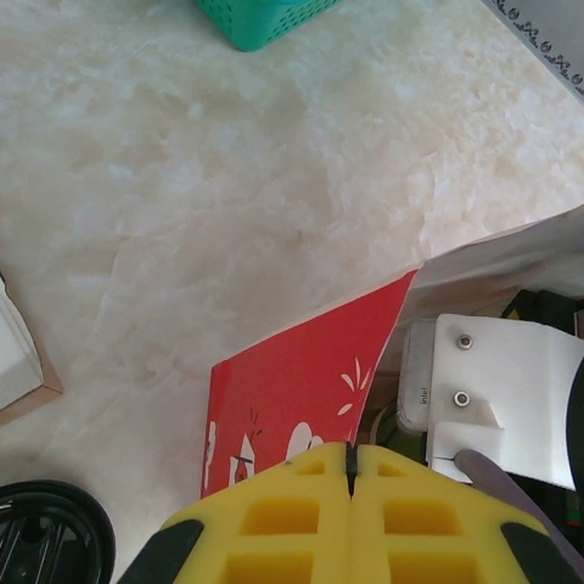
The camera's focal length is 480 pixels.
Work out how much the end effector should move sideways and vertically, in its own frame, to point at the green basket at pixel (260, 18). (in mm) 69 millimetres to the left, 103 millimetres up.
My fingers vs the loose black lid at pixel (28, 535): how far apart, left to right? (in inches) 7.0 inches to the left.
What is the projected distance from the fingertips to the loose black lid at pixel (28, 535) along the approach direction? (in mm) Approximately 106 millimetres.
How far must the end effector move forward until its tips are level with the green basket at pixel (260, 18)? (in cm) Approximately 34.3 centimetres.
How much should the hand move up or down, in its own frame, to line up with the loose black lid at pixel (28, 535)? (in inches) 6.4 inches down.
